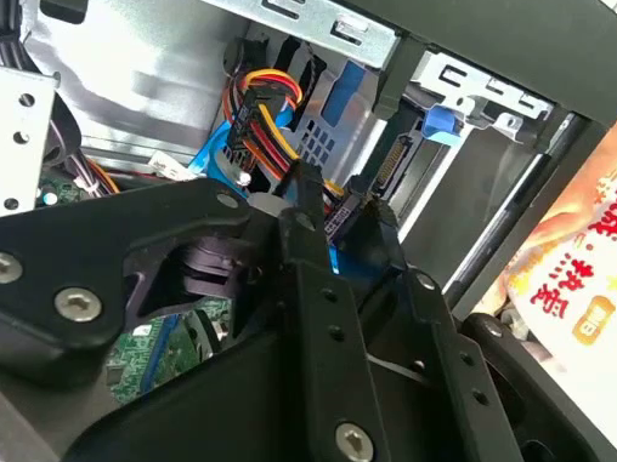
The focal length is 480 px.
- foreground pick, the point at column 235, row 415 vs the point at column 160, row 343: The point at column 235, row 415
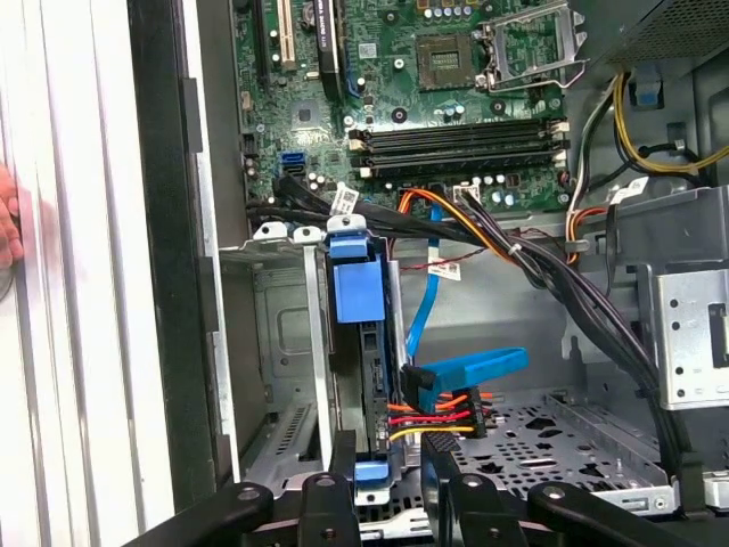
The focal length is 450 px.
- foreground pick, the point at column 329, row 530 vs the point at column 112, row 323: The point at column 329, row 530
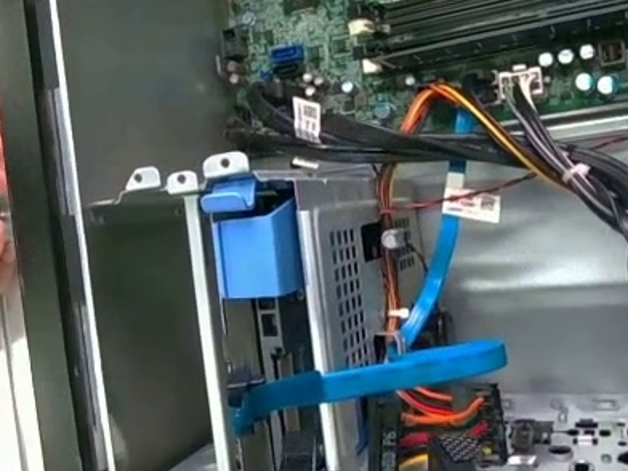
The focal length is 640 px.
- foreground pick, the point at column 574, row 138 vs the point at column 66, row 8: The point at column 66, row 8
